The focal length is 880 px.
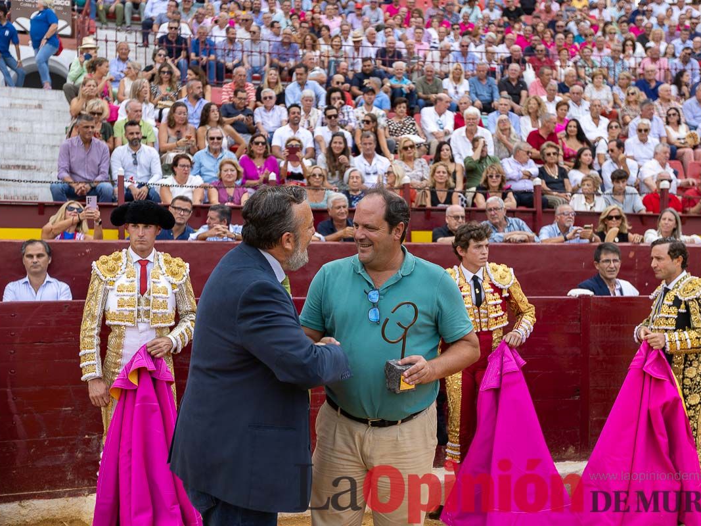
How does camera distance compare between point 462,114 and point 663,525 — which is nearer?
point 663,525

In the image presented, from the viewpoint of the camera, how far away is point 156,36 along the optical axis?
11705mm

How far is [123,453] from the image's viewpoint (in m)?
4.19

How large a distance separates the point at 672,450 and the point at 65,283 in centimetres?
364

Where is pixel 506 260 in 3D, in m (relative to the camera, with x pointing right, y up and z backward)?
(1.20, 0.02, -6.73)

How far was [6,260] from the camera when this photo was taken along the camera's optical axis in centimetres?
538

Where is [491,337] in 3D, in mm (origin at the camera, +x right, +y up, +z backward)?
(776, -410, -4801)

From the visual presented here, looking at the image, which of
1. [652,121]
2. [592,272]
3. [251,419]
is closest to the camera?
[251,419]

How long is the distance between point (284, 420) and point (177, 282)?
7.07 feet

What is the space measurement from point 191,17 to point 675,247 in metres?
9.33

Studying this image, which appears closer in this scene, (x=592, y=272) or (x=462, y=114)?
(x=592, y=272)

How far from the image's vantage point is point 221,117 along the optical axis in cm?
920

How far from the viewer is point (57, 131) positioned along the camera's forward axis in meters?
10.1

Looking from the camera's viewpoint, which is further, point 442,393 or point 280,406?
point 442,393

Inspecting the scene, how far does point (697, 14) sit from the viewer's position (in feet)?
52.3

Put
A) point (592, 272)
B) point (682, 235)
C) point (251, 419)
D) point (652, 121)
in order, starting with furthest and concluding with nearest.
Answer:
point (652, 121), point (682, 235), point (592, 272), point (251, 419)

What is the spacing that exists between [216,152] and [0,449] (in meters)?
4.22

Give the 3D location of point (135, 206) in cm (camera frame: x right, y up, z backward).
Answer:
(-111, 29, -453)

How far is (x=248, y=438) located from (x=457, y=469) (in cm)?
244

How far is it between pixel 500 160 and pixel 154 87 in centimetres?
386

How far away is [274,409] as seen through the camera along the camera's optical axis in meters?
2.58

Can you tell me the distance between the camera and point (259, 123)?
952cm

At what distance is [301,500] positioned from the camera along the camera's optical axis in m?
2.63
